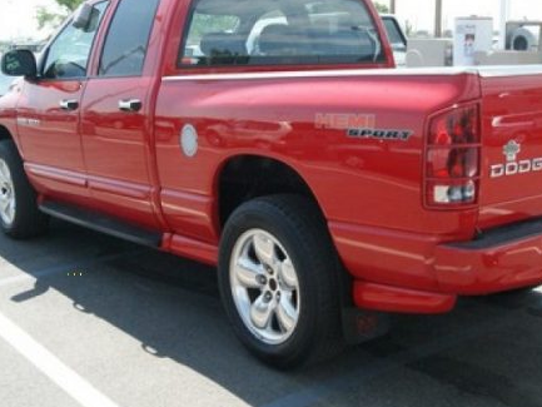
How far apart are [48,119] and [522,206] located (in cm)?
395

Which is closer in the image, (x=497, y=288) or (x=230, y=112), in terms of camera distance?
(x=497, y=288)

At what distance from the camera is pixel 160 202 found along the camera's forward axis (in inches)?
193

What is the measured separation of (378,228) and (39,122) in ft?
12.2

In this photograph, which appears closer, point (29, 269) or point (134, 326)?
point (134, 326)

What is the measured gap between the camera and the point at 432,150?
10.3ft

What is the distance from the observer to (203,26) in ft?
16.2

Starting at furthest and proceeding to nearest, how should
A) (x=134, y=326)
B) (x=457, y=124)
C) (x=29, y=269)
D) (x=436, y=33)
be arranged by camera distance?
(x=436, y=33), (x=29, y=269), (x=134, y=326), (x=457, y=124)

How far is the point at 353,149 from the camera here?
3.46m

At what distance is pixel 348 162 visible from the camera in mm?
3492

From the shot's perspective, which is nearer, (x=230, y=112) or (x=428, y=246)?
(x=428, y=246)

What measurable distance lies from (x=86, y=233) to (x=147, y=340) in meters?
2.94

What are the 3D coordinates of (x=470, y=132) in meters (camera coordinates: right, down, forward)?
(0.79, -0.28, 3.14)

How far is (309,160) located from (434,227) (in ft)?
2.47

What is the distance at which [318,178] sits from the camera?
3.67 m

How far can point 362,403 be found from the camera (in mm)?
3750

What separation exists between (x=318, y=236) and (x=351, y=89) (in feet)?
2.44

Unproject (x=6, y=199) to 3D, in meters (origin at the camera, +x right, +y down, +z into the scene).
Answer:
(-2.34, -0.03, 7.23)

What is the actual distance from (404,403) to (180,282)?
2481mm

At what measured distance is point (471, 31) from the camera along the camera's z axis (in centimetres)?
1670

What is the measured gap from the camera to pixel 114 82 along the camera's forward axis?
524 centimetres

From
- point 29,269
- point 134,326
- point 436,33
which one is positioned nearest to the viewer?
point 134,326

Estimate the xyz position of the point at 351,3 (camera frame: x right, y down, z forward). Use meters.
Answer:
(0.57, -1.43, 5.68)
